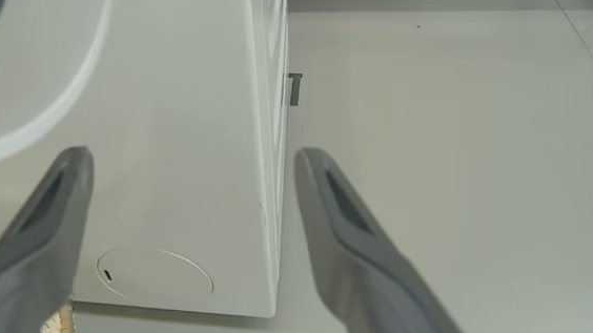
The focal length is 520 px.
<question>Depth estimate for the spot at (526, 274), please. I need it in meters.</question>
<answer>0.600 m</answer>
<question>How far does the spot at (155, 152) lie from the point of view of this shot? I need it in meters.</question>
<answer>0.354 m</answer>
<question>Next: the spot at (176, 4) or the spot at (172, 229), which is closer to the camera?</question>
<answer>The spot at (176, 4)</answer>
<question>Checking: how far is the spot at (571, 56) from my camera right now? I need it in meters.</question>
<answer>0.881 m</answer>
